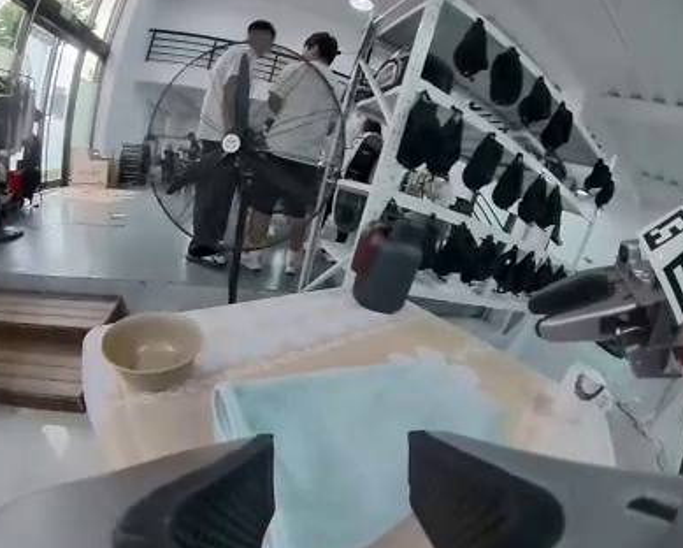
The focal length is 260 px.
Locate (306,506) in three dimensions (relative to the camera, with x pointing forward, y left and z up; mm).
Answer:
(159, 28, -178)

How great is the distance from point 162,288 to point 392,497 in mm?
1621

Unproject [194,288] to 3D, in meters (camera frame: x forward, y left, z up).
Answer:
(1.457, 0.871, -0.074)

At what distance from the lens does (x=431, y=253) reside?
3.519 feet

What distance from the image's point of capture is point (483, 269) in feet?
4.108

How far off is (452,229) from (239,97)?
102.8cm

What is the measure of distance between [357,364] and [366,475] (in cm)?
20.3

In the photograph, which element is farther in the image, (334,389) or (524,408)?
(524,408)

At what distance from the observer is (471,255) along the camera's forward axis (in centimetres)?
117.6

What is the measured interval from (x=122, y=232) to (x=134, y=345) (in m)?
2.354

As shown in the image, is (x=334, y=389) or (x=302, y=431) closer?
(x=302, y=431)

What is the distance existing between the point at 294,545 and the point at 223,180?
1.088 metres

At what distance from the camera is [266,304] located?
509 millimetres

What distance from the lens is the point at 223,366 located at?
318 millimetres

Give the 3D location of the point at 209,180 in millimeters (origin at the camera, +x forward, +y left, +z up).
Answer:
(955, 504, 371)

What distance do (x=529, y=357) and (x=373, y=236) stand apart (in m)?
1.568

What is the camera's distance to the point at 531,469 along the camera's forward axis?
0.048 metres

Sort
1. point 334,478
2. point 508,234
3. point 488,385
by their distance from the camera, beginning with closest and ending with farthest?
point 334,478, point 488,385, point 508,234

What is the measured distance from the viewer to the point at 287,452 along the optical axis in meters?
0.192

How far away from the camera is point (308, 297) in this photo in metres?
0.587

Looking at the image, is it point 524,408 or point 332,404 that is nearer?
point 332,404

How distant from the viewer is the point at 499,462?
5.4 cm

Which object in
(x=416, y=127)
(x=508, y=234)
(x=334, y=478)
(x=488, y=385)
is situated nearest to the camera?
(x=334, y=478)
